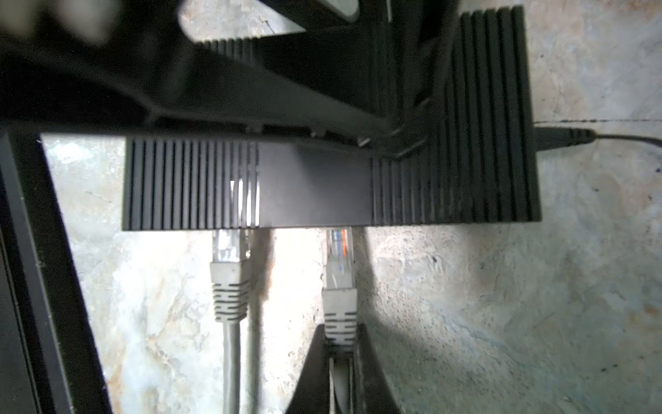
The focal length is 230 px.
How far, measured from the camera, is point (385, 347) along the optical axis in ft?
0.318

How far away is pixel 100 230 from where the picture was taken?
0.115 meters

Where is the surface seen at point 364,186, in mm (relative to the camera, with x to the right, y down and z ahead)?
(8, -5, 78)

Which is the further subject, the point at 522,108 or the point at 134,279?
the point at 134,279

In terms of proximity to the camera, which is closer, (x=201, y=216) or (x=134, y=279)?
(x=201, y=216)

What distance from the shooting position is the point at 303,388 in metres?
0.063

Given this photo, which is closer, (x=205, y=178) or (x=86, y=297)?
(x=205, y=178)

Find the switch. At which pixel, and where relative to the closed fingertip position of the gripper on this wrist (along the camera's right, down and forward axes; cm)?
[314, 186], offset (-0.8, -5.6, -1.6)

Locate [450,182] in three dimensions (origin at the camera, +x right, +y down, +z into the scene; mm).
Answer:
(35, -6, 75)

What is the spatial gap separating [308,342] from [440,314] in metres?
0.056

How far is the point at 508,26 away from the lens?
0.076 meters

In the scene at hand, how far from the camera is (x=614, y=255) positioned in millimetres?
91

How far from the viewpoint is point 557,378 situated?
9.0cm

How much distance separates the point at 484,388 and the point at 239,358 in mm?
98

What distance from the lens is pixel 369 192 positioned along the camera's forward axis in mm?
77

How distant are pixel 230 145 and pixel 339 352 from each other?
0.079 metres

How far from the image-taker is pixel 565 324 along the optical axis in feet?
0.300

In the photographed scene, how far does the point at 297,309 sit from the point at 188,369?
5.7 centimetres
